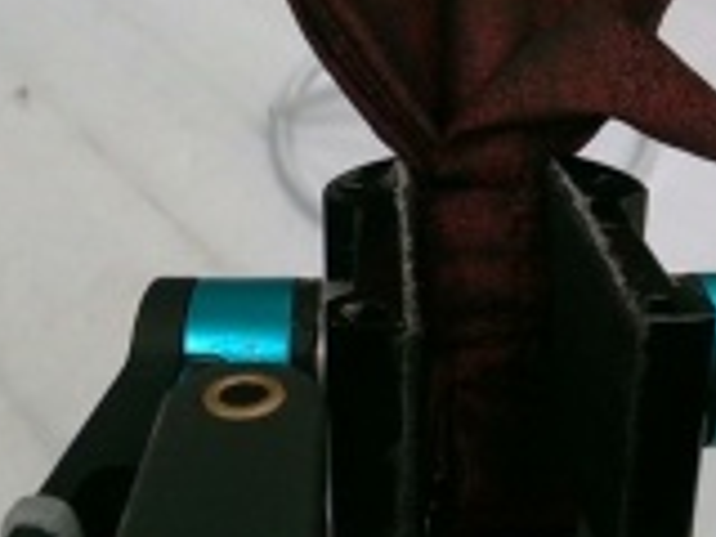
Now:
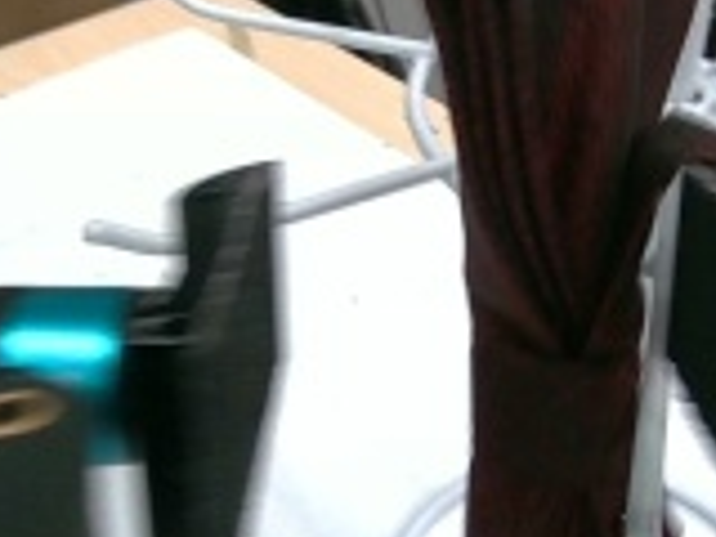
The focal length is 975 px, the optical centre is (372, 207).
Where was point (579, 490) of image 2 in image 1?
moved
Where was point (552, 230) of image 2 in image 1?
moved
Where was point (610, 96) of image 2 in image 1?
moved
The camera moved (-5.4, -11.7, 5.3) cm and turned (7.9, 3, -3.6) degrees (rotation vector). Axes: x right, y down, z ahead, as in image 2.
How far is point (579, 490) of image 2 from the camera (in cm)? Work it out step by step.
In image 1: it moved, so can't triangulate
Estimated depth ≈ 11.7 cm
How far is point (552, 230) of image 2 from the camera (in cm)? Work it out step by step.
In image 1: it moved, so can't triangulate
Estimated depth ≈ 10.0 cm
